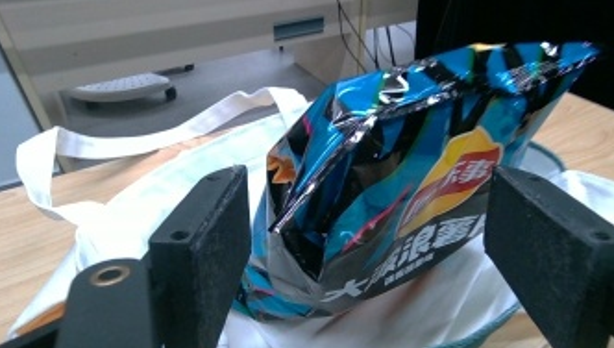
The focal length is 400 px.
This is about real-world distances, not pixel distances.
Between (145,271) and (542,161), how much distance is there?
25.3 cm

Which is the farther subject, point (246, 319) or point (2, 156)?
point (2, 156)

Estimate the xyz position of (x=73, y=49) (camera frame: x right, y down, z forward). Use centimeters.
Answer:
(-67.4, -36.0, 118.1)

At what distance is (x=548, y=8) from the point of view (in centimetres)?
120.3

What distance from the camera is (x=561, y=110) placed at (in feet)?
1.673

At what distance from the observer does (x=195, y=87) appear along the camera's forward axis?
1885 mm

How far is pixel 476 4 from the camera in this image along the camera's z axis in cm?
134.1

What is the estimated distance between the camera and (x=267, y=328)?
253 mm

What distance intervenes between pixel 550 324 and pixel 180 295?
0.070 metres

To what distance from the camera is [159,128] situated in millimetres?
1600

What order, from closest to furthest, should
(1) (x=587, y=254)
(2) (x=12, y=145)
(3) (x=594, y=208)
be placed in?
(1) (x=587, y=254), (3) (x=594, y=208), (2) (x=12, y=145)

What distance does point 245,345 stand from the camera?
24.7 centimetres

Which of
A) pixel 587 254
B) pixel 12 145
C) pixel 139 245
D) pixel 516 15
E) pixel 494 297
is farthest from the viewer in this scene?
pixel 516 15

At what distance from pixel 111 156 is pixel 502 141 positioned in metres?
0.370

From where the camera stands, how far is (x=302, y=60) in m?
2.013

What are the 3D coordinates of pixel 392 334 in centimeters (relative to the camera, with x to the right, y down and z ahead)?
(5.0, 9.3, 23.2)

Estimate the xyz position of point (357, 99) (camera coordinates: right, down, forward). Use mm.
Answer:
(18, -26, 137)

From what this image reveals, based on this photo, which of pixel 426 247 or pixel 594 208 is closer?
pixel 426 247

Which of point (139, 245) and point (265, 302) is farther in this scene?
point (139, 245)

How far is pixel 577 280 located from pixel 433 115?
0.082m

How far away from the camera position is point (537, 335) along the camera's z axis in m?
0.257

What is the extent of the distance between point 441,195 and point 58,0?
1.274m

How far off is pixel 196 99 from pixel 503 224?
181.5cm
